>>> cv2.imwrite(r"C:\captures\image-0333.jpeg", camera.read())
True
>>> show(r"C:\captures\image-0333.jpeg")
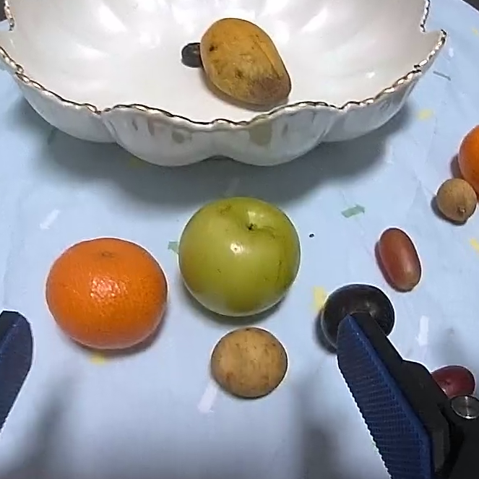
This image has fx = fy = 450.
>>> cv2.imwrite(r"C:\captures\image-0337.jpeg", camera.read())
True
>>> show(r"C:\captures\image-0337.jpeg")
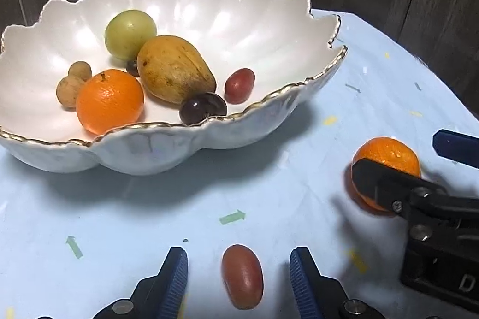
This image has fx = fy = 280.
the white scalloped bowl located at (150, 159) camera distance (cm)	11.3
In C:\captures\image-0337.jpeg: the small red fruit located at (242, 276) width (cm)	1.9
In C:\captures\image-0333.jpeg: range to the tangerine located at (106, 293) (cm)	15.1
